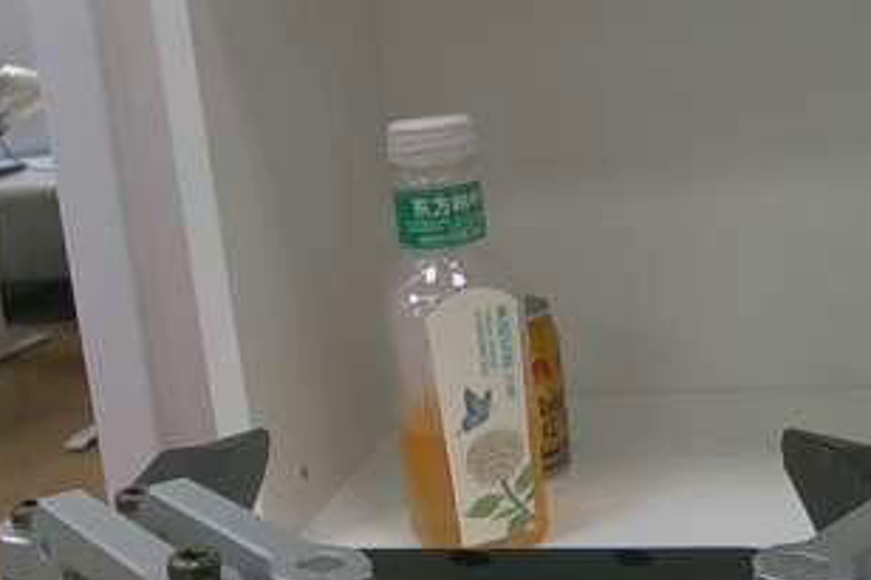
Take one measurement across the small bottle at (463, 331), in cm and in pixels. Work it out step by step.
Actual size: about 5.9 cm
Edge pixels: (395, 338), (524, 326)
Size in the image = sqrt((524 - 395)^2 + (338 - 326)^2) = 130 px
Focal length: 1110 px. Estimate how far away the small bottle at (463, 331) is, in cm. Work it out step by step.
Depth = focal length * actual size / size in the image = 1110 * 5.9 / 130 = 50.4 cm
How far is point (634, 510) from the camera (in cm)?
55.2
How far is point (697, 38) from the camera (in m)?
0.673
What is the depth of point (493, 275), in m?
0.507
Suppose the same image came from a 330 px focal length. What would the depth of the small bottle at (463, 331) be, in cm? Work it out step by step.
Depth = focal length * actual size / size in the image = 330 * 5.9 / 130 = 15.0 cm
